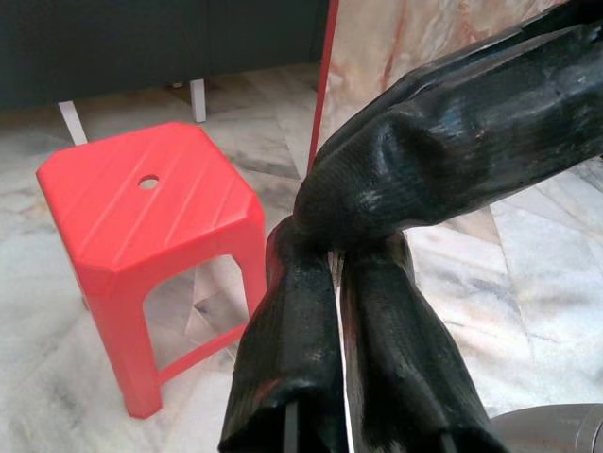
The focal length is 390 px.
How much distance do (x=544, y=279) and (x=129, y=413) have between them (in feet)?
3.796

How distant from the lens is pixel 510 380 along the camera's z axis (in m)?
0.916

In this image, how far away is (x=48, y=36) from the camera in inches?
35.99

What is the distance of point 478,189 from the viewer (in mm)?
64

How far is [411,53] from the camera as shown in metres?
0.699

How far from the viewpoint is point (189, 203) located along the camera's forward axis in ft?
1.853

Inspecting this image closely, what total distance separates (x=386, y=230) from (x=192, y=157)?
23.88 inches

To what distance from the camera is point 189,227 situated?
1.768ft

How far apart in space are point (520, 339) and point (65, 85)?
4.498ft

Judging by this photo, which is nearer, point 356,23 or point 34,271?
point 356,23

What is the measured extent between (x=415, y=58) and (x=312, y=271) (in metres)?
0.753

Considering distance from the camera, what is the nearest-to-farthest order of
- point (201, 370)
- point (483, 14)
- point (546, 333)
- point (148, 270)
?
point (148, 270), point (483, 14), point (201, 370), point (546, 333)

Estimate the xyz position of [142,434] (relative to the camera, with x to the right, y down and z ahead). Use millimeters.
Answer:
(-319, 417, 765)

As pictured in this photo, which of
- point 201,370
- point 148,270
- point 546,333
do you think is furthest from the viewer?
point 546,333

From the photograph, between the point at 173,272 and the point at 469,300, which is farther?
the point at 469,300

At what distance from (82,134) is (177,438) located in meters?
0.974

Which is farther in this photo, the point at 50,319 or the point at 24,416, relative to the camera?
the point at 50,319

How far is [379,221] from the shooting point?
6.7 centimetres

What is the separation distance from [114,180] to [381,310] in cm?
60.2

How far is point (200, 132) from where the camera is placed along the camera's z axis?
67.8 cm

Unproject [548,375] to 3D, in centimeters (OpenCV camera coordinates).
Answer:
(60.8, 36.8, 93.4)

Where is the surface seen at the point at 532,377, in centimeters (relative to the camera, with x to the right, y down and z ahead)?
(56.5, 37.0, 92.7)

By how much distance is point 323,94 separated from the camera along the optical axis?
637 mm
